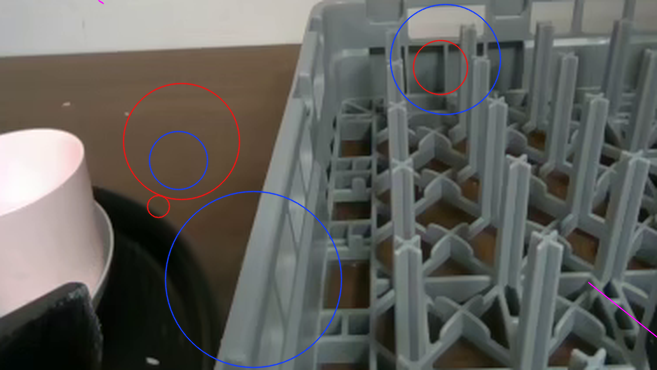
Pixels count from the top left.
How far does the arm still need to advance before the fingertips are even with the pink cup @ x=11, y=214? 0.14 m
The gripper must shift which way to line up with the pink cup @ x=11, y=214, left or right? left
